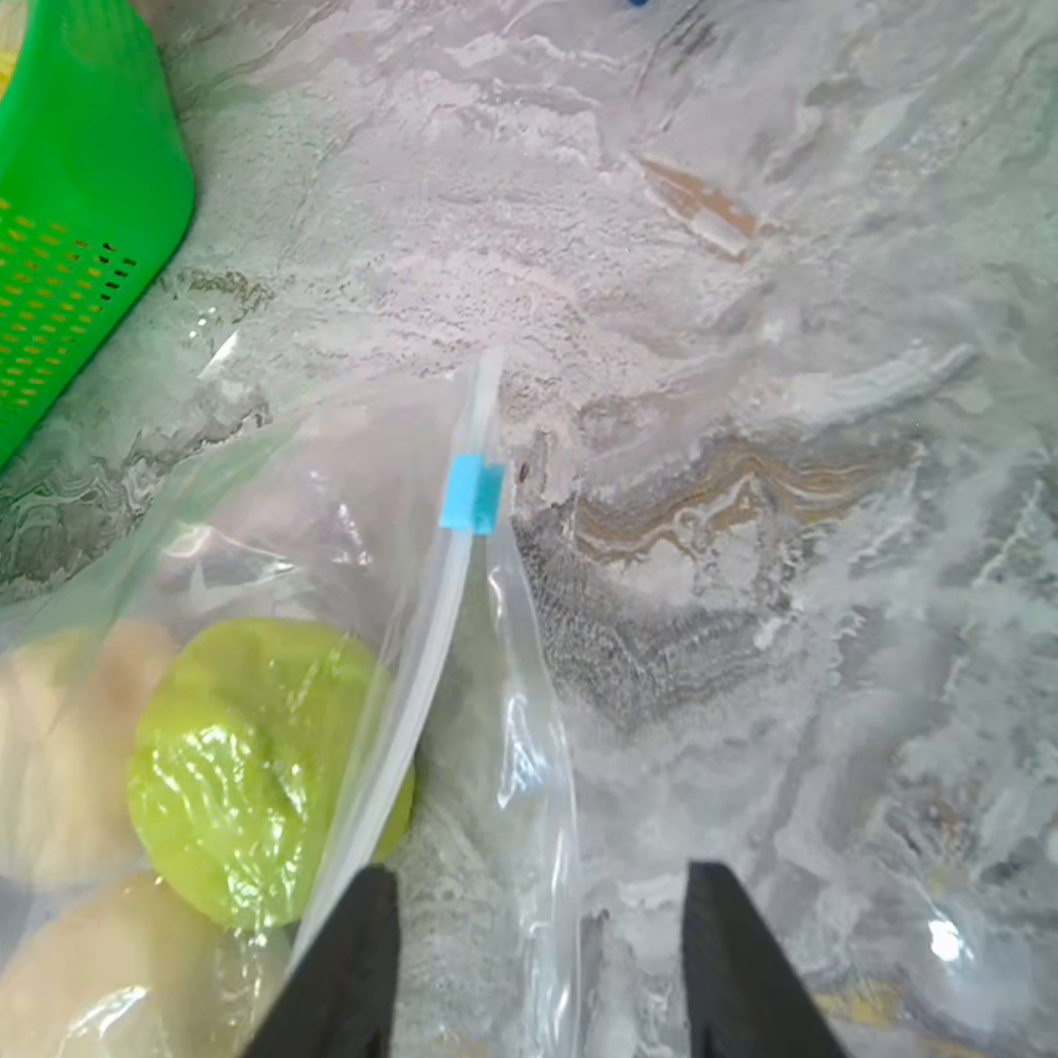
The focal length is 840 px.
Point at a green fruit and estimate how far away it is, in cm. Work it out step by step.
Location: (247, 731)
Edges: (139, 725), (337, 798)
Size in the image = √((337 − 139)² + (798 − 725)²) = 211 px
Physical size ≈ 5.3 cm
Depth = focal length × physical size ÷ size in the image = 840 × 5.3 ÷ 211 = 21.1 cm
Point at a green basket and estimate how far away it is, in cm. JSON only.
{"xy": [56, 226], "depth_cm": 35.8}
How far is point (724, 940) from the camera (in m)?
0.080
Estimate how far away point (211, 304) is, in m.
0.378
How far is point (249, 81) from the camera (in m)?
0.418
